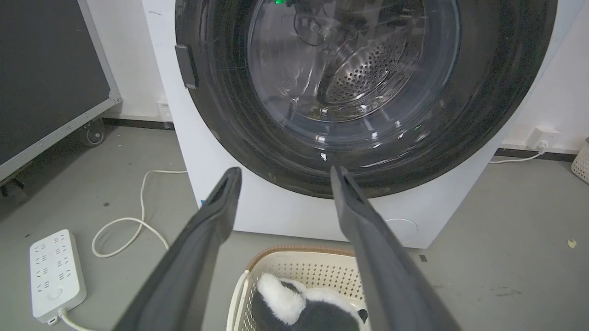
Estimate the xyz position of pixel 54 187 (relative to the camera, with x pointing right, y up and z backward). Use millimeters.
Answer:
(-872, -99, -785)

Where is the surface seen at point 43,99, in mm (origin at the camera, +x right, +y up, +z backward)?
(-837, 206, -713)

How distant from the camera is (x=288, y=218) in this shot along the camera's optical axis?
562mm

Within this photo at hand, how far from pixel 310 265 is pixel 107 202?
0.711 meters

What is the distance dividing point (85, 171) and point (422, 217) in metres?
1.172

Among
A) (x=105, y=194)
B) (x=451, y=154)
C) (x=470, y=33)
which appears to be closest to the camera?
(x=470, y=33)

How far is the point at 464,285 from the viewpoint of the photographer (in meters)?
0.545

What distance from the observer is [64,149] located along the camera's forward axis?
3.217ft

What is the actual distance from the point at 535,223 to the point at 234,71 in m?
1.020

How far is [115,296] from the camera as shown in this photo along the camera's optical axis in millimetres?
501

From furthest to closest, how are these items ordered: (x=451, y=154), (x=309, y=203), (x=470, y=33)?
1. (x=309, y=203)
2. (x=451, y=154)
3. (x=470, y=33)

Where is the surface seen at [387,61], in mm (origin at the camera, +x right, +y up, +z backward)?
(158, 164, -368)

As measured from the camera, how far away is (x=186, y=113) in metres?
0.409

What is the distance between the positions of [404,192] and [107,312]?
2.287 ft

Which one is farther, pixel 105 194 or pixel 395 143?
pixel 105 194

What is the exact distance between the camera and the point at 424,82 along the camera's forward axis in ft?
1.196

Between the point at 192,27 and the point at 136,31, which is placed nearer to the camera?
the point at 192,27

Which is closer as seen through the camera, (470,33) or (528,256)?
(470,33)

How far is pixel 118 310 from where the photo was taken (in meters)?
0.478

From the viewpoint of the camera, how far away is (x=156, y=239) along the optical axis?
623 millimetres

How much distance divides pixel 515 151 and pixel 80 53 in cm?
184.6

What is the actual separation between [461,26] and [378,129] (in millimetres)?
190

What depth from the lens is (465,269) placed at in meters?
0.578
